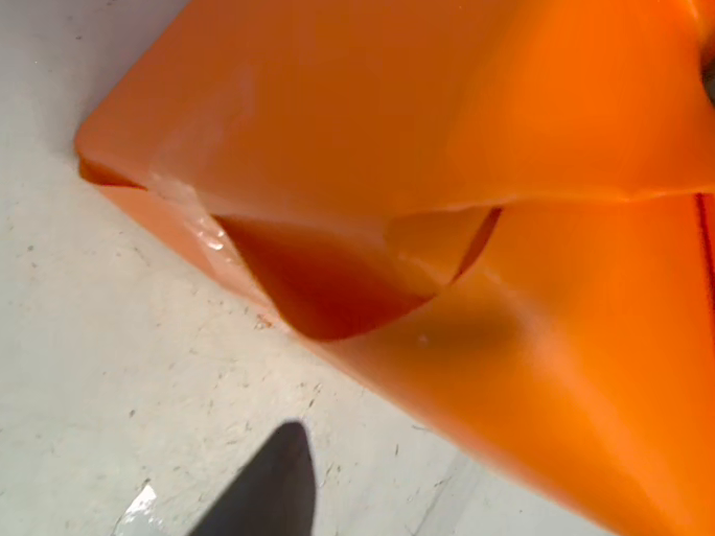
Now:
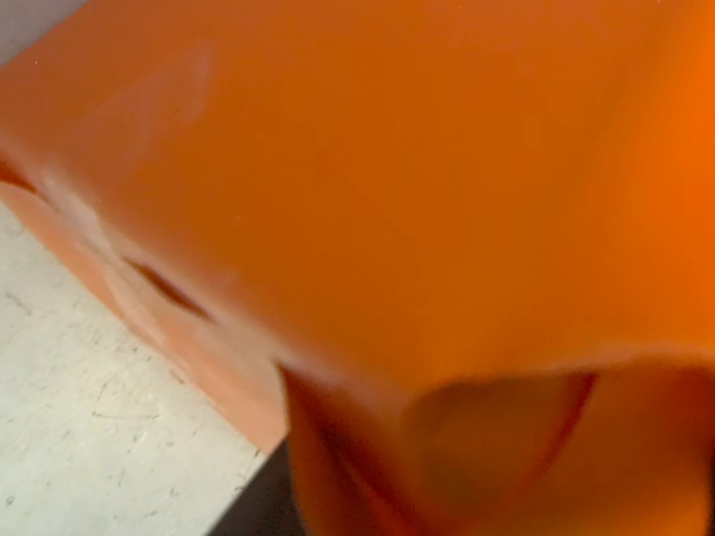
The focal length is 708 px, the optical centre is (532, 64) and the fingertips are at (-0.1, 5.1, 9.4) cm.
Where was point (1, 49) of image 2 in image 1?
[134, 66]
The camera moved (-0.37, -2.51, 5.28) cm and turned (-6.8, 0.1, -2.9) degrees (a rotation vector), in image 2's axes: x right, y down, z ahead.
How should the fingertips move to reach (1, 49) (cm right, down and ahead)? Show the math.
In image 1: (134, 66)
Lens distortion: small
With the camera's turn undone = (134, 66) rotated by (6.8, -0.1, 2.9) degrees = (132, -39)
Shift in x = 132 - 1 = 131 px
Pixels from centre = 132 - 532 = -400 px
Depth = (focal length * move right - pixels from centre * move ahead) / shift = (708 * (-0.37) - (-400) * 5.28) / 131 = (-261.96 - (-2112)) / 131 = 1850.04 / 131 = 14.1 cm
Right of the camera = (x - centre x) * depth / focal length = (1 - 532) * 14.1 / 708 = -10.6 cm
Down from the camera = (y - centre y) * depth / focal length = (49 - 64) * 14.1 / 708 = -0.3 cm
Offset = (right, down, depth) - fingertips = (-10.6, -0.3, 14.1) - (-0.1, 5.1, 9.4) = (-10.5, -5.4, 4.7) cm
Is that point where the fingertips would close? no
